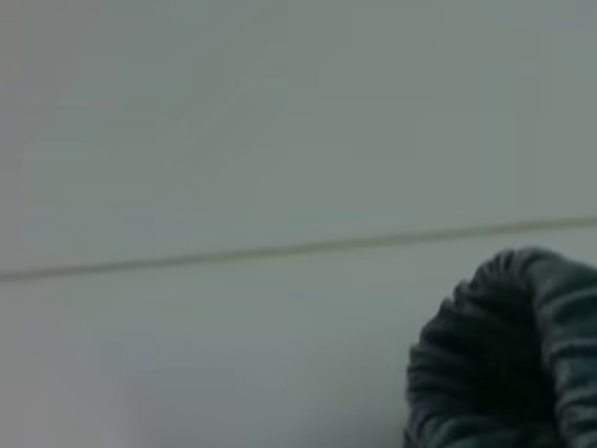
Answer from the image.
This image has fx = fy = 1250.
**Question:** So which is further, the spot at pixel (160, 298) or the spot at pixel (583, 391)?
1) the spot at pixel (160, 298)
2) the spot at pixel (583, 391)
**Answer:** 1

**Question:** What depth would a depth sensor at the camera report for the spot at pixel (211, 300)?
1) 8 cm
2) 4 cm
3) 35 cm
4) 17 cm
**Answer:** 3

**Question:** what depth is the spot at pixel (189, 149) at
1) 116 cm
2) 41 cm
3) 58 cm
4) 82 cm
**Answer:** 2

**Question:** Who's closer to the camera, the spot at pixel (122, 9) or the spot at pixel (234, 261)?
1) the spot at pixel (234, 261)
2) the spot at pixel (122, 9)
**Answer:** 1

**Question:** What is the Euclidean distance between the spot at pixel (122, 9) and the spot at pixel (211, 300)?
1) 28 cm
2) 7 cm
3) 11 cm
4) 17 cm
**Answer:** 4

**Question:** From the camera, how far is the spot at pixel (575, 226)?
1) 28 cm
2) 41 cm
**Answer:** 2

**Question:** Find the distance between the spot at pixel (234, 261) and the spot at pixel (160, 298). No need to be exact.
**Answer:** 3 cm

